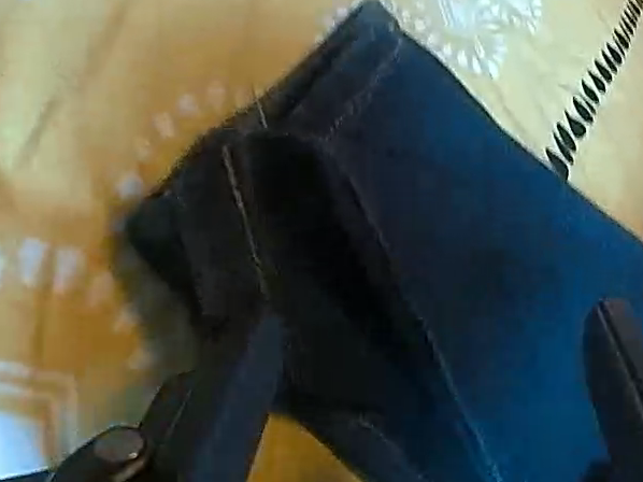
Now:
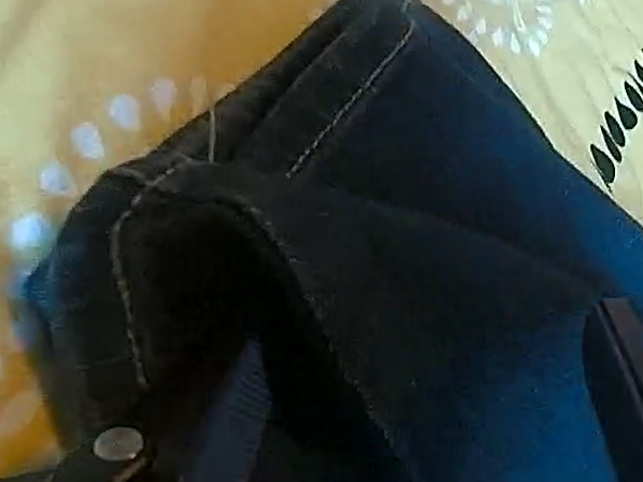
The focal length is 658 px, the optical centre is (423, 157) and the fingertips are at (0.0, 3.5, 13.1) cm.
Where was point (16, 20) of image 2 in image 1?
[104, 33]
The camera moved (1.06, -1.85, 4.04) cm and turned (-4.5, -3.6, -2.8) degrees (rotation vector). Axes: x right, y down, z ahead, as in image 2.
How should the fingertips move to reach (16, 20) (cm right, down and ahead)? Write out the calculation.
In image 1: (104, 33)
Lens distortion: too large to triangulate
Depth ≈ 11.5 cm
Right of the camera ≈ -8.4 cm
Down from the camera ≈ -2.8 cm
From the fingertips = (right, down, depth) − fingertips = (-8.4, -2.8, 11.5) − (0.0, 3.5, 13.1) = (-8.4, -6.3, -1.6) cm
Would the fingertips close on that exact spot? no
